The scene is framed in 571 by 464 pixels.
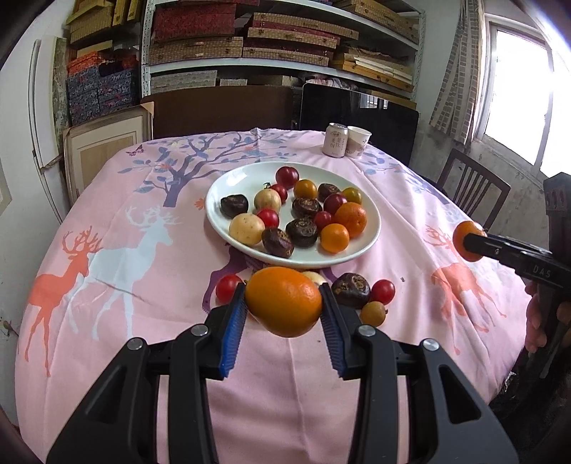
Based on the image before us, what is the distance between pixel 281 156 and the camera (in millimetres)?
527

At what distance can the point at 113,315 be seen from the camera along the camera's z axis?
0.166 metres

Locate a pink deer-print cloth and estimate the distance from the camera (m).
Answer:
(118,257), 0.224 m

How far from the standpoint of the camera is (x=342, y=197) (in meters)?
0.314

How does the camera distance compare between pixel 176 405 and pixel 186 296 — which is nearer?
pixel 176 405

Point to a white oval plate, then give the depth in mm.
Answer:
(371,228), 293 mm

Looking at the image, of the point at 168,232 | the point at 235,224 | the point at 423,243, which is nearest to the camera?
the point at 235,224

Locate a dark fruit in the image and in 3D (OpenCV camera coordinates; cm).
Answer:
[350, 289], at (7.1, 5.6, 21.4)

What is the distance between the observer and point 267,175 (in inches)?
15.49

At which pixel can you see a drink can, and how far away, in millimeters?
[335, 140], 547 millimeters

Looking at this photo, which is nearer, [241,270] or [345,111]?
[241,270]

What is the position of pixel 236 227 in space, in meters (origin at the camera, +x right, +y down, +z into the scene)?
(-0.052, -0.009, 0.246)

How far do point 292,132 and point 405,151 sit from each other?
121.4cm

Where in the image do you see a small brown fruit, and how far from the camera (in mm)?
(373, 313), 193 mm

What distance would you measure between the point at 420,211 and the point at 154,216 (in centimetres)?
49.7

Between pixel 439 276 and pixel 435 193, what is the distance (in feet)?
1.090

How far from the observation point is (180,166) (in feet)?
1.448

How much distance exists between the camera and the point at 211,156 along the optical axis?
0.503 metres

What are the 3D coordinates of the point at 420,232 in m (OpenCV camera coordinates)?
(0.251, -0.006, 0.342)

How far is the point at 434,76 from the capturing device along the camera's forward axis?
1.062 m

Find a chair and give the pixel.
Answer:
[471,189]

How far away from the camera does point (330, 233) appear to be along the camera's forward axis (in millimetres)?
259

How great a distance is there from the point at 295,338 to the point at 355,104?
1.409 meters
